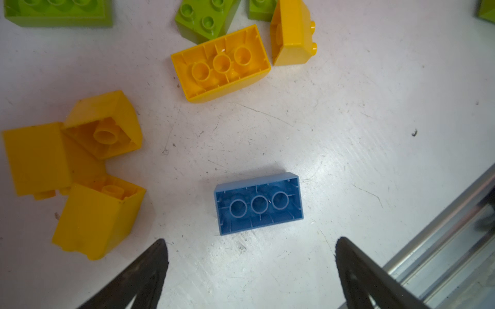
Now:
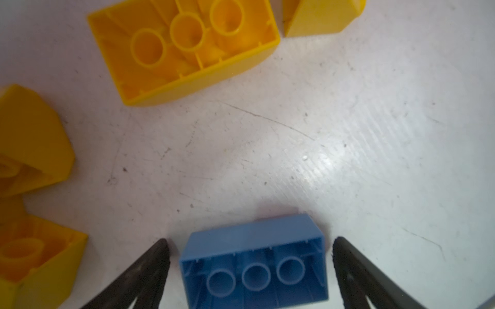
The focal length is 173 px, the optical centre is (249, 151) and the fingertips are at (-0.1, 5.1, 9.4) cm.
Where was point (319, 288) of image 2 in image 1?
[297, 210]
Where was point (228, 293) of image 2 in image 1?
[242, 215]
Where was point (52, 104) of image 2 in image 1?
[132, 103]
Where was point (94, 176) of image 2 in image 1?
[153, 149]
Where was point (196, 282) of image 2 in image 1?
[223, 208]
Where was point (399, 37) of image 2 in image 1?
[340, 66]
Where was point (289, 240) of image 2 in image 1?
[278, 180]
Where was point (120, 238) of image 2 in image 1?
[167, 191]
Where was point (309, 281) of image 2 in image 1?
[291, 208]
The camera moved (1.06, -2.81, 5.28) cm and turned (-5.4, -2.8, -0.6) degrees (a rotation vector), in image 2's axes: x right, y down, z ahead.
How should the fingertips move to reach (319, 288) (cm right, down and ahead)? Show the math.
In image 1: (297, 210)
Lens distortion: small
Corrected for the turn = (297, 210) rotated by (5.4, 2.8, 0.6) degrees = (304, 194)
Disparity in y = 194 - 288 = -94 px
Pixels from centre = 194 - 151 = 43 px
Depth = (focal length · move down - pixels from centre · move ahead) / disparity = (173 · (-2.81) - 43 · 5.28) / (-94) = (-486.13 - 227.04) / (-94) = -713.17 / (-94) = 7.6 cm
Right of the camera ≈ 3.1 cm
Down from the camera ≈ 5.6 cm
From the fingertips = (right, down, depth) - fingertips = (3.1, 5.6, 7.6) - (-0.1, 5.1, 9.4) = (3.2, 0.5, -1.8) cm
Would closing now pinch that exact spot? maybe
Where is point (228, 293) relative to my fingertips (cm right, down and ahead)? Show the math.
In image 1: (242, 215)
Lens distortion: small
Corrected for the turn = (242, 215) rotated by (5.4, 2.8, 0.6) degrees = (250, 197)
Disparity in y = 197 - 293 = -96 px
Pixels from centre = 197 - 151 = 46 px
Depth = (focal length · move down - pixels from centre · move ahead) / disparity = (173 · (-2.81) - 46 · 5.28) / (-96) = (-486.13 - 242.88) / (-96) = -729.01 / (-96) = 7.6 cm
Right of the camera ≈ -0.9 cm
Down from the camera ≈ 5.8 cm
From the fingertips = (right, down, depth) - fingertips = (-0.9, 5.8, 7.6) - (-0.1, 5.1, 9.4) = (-0.8, 0.7, -1.8) cm
Would closing now pinch that exact spot? yes
